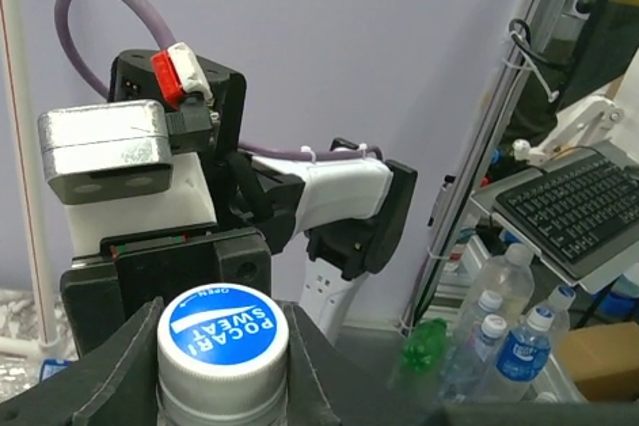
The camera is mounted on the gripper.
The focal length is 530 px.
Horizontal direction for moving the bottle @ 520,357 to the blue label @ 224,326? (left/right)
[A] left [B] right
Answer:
A
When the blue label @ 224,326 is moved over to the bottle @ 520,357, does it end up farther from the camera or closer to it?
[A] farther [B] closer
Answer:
A
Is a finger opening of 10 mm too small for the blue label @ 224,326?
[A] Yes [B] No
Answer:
A
